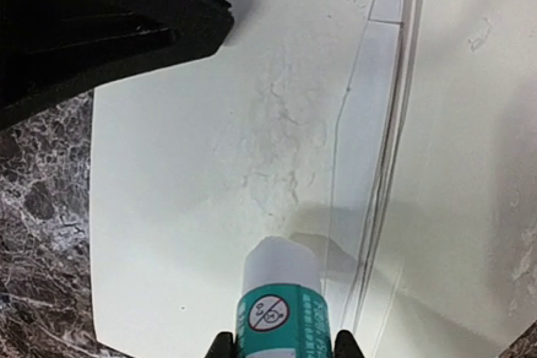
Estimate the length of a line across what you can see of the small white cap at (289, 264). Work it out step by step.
Physical span ≈ 1.9 cm
Opposite edges: (244, 265), (320, 264)
Span in pixels = √((320 - 244)² + (265 - 264)²) = 76 px
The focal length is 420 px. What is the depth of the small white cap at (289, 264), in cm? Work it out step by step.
Depth = focal length × physical span / span in pixels = 420 × 1.9 / 76 = 10.5 cm
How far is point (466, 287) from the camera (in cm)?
12.0
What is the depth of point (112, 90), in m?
0.132
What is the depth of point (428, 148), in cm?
11.5
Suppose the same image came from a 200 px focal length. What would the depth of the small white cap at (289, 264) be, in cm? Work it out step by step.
Depth = focal length × physical span / span in pixels = 200 × 1.9 / 76 = 5.0 cm
